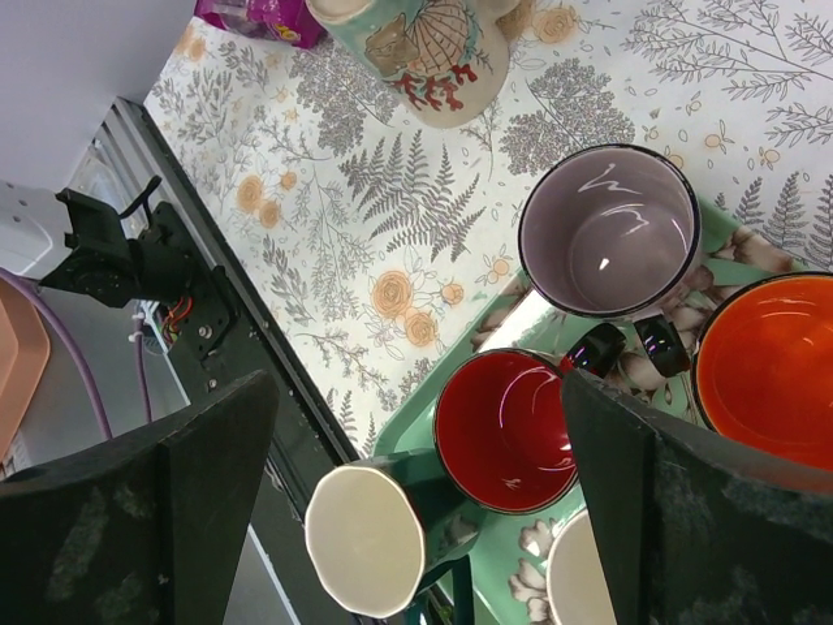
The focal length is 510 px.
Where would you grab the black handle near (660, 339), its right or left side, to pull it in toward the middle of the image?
left
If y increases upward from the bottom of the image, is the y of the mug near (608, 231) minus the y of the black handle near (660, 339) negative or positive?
positive
